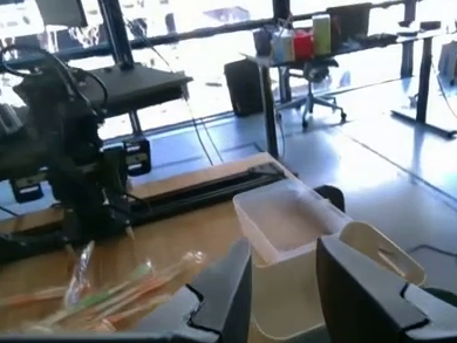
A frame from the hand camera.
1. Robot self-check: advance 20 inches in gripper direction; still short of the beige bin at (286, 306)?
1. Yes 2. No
2. No
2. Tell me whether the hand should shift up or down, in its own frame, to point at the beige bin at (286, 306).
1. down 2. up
1. down
